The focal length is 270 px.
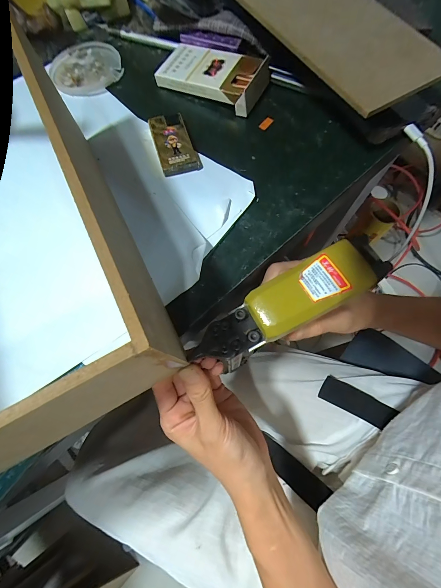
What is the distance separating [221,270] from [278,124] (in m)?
0.173

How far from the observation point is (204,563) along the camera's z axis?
1.088 feet

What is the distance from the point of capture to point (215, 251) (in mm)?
236

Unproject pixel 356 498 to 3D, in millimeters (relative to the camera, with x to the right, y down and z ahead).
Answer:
(131, 197, 260)

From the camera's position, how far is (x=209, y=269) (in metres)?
0.230

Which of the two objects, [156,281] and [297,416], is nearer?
[156,281]

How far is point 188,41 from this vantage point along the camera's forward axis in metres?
0.303

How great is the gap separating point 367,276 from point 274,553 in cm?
22.7

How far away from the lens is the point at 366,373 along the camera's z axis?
0.412 meters

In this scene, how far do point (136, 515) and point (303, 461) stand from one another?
0.767ft

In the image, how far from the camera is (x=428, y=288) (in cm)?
100.7

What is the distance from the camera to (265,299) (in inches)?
7.24

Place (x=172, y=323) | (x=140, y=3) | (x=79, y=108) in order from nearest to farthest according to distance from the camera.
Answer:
(x=172, y=323)
(x=79, y=108)
(x=140, y=3)

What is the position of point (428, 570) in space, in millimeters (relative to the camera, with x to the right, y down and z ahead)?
(138, 182, 178)

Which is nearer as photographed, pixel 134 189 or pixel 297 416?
pixel 134 189

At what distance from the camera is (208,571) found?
33.1 centimetres

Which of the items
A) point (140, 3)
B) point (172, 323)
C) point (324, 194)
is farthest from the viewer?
point (140, 3)

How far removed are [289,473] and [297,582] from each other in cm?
15.8

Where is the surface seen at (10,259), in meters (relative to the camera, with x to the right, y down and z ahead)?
(-0.182, -0.030, 0.233)

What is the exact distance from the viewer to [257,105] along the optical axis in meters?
0.281

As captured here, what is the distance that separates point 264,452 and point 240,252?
0.599ft

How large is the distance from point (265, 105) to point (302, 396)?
0.357 metres
